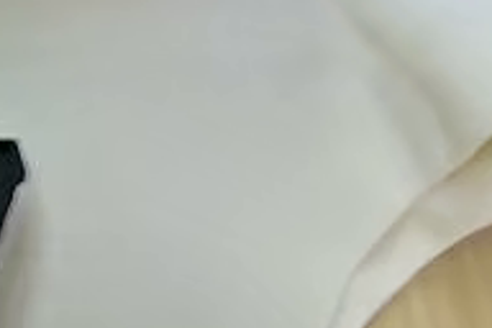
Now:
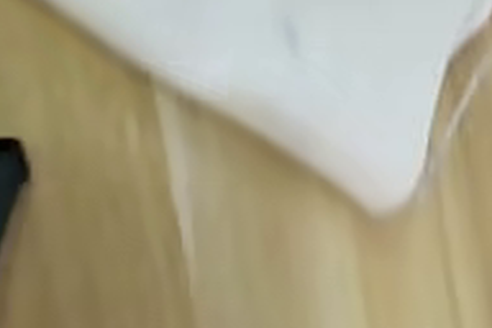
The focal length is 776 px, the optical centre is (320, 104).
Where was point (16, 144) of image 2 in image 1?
on the gripper
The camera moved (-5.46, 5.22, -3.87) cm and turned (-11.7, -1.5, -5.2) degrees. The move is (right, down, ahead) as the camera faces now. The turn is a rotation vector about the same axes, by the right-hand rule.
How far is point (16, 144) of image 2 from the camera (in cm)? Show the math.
In image 1: it moves with the camera, so can't triangulate
Estimated depth: about 9.5 cm
